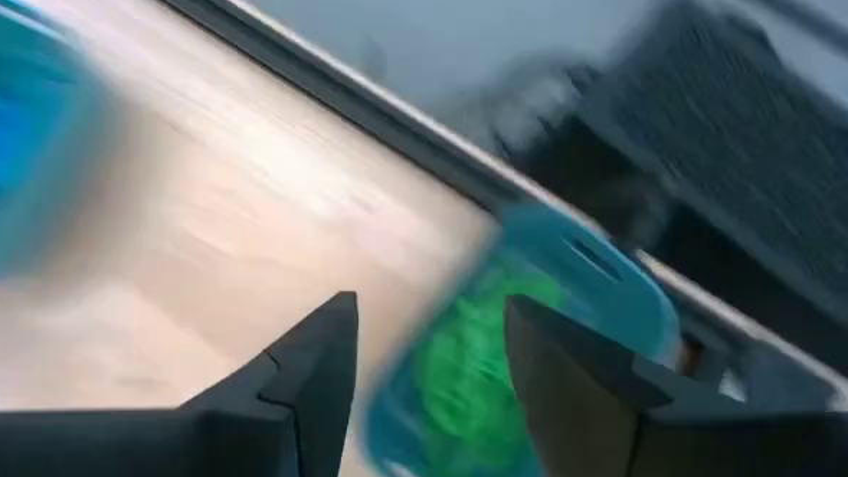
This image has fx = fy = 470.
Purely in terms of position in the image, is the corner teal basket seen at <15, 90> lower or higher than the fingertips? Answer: In the image, the corner teal basket seen at <15, 90> appears higher than the fingertips.
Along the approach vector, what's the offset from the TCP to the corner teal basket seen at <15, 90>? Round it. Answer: The axial distance from the jaws to the corner teal basket seen at <15, 90> is 15 centimetres.
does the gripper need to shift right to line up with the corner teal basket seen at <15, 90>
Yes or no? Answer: no
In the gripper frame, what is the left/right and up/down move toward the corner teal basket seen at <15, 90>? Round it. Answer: The in-plane displacement from the gripper axis to the corner teal basket seen at <15, 90> amounts to 20 centimetres left and 4 centimetres up.
